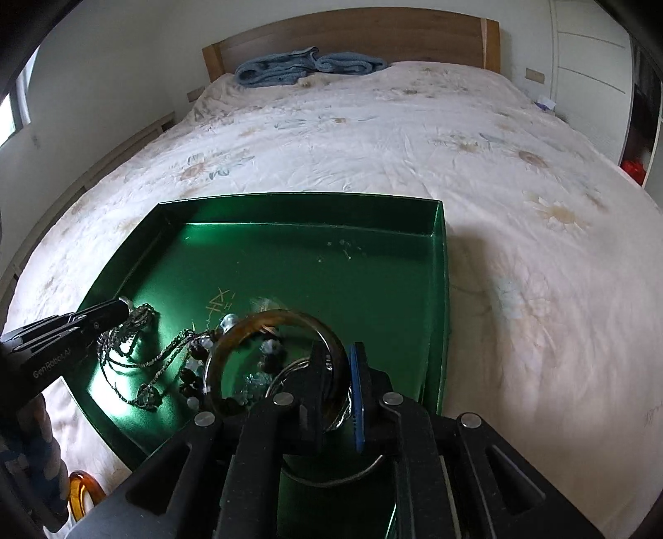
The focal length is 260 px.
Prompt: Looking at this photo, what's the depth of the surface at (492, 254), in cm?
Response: 16cm

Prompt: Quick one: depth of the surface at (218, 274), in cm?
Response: 19cm

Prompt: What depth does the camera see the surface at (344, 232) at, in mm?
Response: 199mm

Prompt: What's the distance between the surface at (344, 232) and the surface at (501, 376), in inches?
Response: 6in

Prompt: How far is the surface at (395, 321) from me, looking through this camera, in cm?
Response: 15cm

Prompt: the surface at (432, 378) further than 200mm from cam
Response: no

